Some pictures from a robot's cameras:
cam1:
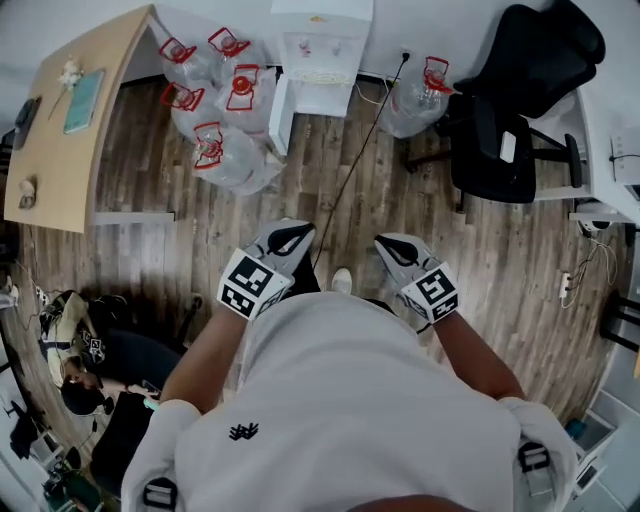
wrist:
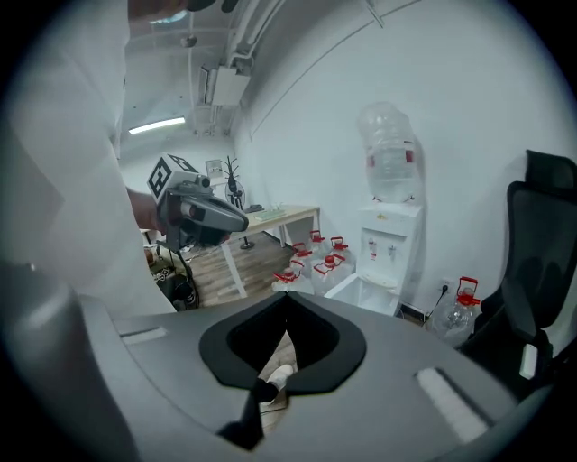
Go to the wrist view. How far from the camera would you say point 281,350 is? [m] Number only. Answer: 0.74
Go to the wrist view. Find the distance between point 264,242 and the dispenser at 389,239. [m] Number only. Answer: 2.46
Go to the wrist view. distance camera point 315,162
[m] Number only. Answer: 1.24
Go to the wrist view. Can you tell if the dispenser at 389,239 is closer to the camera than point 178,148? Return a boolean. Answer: True
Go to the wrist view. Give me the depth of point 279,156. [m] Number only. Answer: 1.77
